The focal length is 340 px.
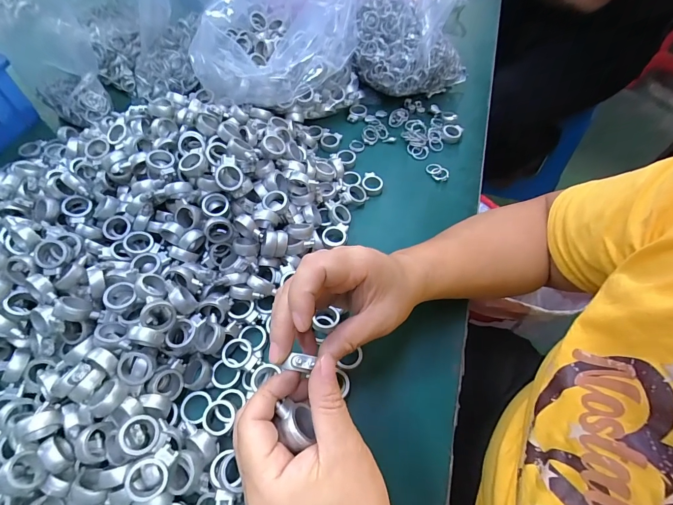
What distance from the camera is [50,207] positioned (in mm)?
336

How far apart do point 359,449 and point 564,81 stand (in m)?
0.883

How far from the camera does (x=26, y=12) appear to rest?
23.42 inches

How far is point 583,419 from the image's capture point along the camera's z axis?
212 millimetres

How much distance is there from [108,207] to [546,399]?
16.26 inches

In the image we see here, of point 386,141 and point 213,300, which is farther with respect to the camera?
point 386,141

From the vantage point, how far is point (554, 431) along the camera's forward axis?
220mm

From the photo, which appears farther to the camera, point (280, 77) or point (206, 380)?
point (280, 77)

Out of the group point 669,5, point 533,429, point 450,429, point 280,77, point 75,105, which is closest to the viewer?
point 533,429

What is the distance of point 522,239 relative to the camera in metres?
0.308

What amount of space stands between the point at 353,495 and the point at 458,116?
0.461 metres

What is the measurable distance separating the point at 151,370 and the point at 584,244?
14.27 inches

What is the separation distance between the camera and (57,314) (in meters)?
0.277

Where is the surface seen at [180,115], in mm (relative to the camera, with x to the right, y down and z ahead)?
(-173, -152, 380)

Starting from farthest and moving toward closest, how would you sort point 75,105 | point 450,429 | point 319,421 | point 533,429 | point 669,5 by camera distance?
point 669,5, point 75,105, point 450,429, point 533,429, point 319,421

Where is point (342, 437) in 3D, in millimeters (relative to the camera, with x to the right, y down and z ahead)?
(3, 101, 186)

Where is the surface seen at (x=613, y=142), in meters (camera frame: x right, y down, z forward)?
(1.320, -0.526, 1.630)

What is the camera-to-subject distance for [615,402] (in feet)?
0.677

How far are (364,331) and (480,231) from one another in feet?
0.529

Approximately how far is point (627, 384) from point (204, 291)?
322 millimetres

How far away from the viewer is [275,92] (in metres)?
0.419

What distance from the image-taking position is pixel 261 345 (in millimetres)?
310

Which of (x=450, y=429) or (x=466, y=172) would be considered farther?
(x=466, y=172)
